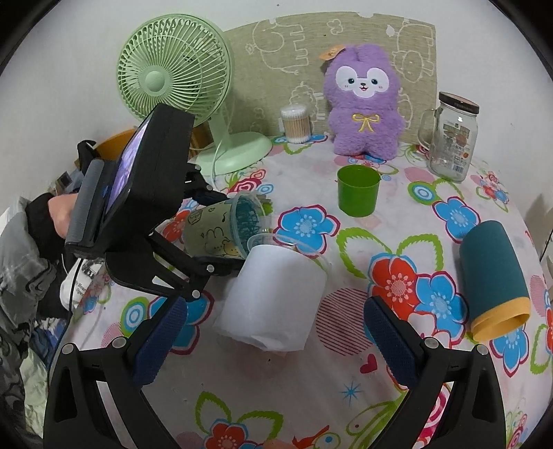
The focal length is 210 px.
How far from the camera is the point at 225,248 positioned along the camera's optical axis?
189 millimetres

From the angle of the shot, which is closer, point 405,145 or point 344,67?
point 344,67

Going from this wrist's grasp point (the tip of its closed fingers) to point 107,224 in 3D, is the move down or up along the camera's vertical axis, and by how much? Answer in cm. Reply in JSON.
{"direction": "up", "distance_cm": 4.3}

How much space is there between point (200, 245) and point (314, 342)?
0.447ft

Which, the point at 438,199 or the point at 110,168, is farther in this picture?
the point at 438,199

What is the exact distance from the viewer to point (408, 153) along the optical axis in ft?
1.079

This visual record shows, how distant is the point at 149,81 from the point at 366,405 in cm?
44.7

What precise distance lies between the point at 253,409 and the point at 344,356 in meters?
0.086

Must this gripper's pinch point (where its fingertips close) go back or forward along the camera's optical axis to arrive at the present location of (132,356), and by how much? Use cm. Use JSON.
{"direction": "back", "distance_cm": 7.3}

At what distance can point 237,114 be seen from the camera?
0.452 metres

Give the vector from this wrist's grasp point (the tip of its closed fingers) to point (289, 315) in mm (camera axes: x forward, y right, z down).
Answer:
(4, 9, 16)

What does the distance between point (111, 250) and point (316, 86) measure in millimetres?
443

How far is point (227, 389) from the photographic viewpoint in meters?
0.143

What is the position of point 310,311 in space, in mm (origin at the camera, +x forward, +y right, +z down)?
(144, 25, 54)

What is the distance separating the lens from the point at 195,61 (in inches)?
7.93

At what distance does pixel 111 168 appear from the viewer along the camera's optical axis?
118 millimetres

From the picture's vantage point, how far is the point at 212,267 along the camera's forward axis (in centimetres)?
18.2

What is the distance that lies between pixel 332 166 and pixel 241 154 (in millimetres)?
174

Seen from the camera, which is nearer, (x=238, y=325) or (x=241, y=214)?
(x=238, y=325)

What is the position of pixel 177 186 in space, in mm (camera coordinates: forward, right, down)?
(96, -49, -25)

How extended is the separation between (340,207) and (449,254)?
0.150 metres

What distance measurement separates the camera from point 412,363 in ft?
0.183

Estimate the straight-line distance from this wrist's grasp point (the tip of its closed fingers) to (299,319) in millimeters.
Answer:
26

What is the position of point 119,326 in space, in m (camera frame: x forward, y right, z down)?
(0.198, -0.196, 0.113)

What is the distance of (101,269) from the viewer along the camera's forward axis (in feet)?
0.890

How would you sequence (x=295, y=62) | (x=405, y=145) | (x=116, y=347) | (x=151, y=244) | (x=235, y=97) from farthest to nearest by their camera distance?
1. (x=235, y=97)
2. (x=405, y=145)
3. (x=295, y=62)
4. (x=151, y=244)
5. (x=116, y=347)

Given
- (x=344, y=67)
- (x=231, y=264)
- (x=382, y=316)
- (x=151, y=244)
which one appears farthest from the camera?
(x=344, y=67)
